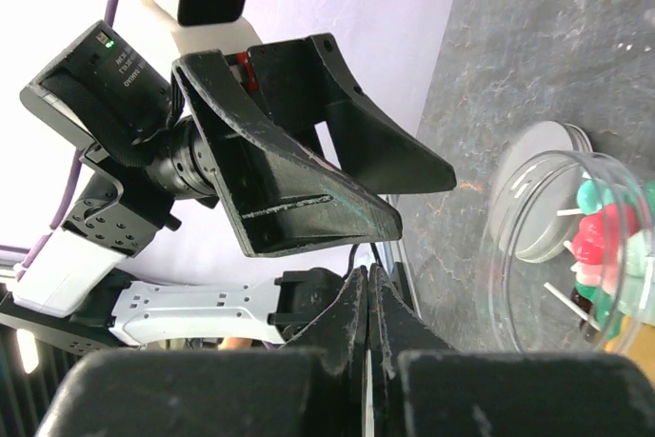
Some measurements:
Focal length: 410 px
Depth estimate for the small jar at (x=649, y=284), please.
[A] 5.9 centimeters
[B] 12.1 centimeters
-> [B] 12.1 centimeters
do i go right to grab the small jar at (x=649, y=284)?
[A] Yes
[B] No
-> [A] Yes
